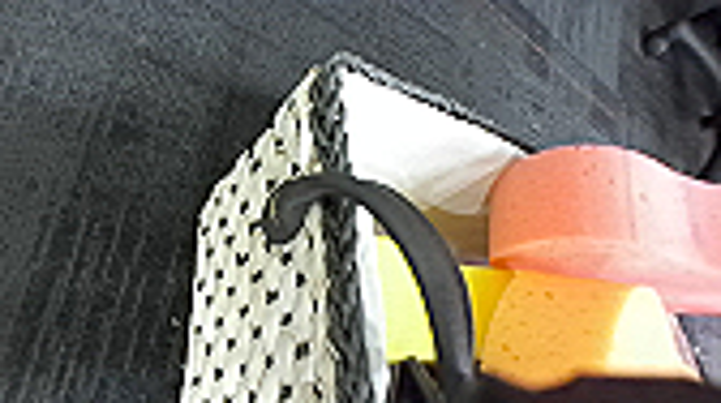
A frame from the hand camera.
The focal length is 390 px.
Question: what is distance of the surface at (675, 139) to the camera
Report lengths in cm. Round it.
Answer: 107 centimetres

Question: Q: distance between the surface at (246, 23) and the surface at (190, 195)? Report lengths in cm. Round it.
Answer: 17 centimetres

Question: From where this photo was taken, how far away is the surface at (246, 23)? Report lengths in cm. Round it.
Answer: 35 centimetres

